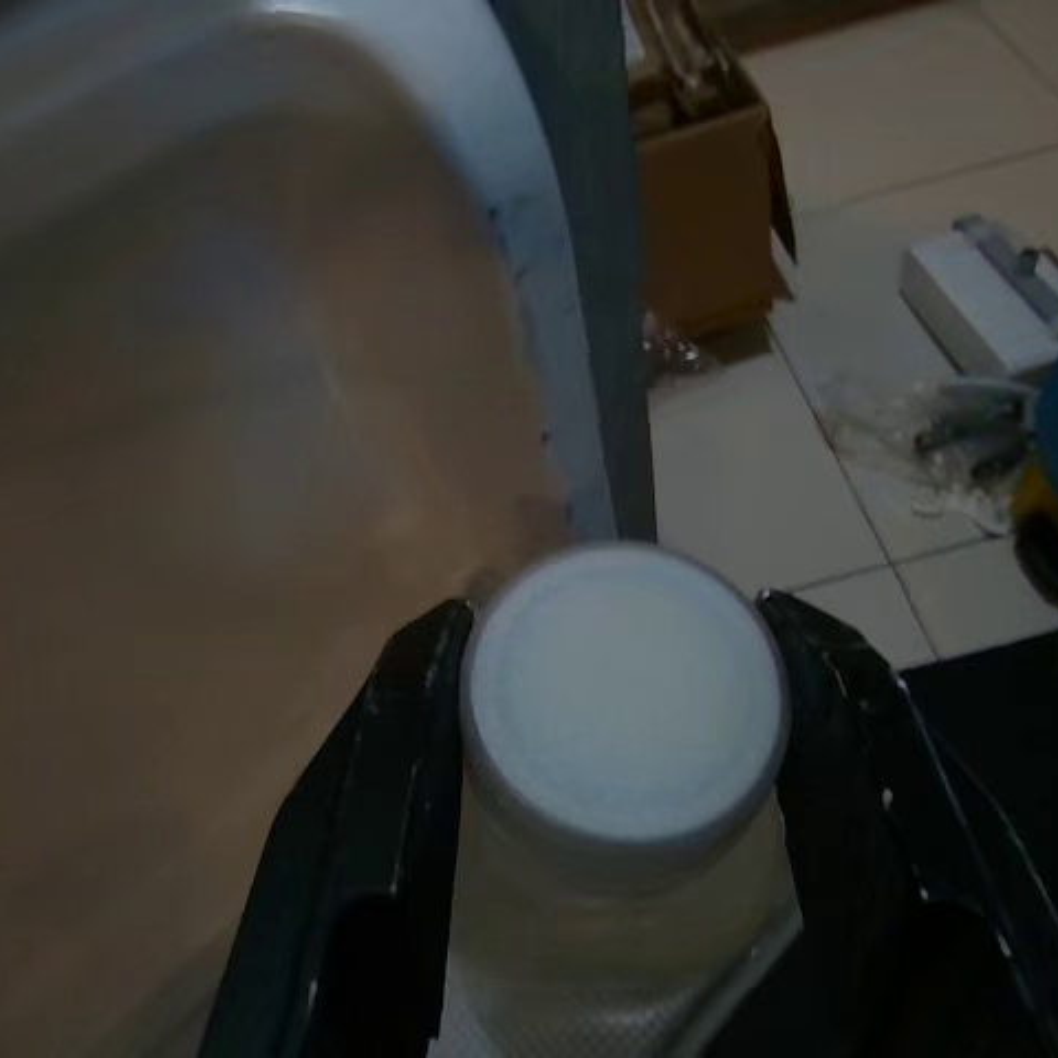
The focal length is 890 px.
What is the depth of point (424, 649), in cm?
8.9
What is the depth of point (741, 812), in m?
0.081
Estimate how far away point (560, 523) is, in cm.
15.2
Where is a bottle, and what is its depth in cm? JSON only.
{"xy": [624, 871], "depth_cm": 8.0}
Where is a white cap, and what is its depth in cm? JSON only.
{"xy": [624, 715], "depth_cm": 8.5}
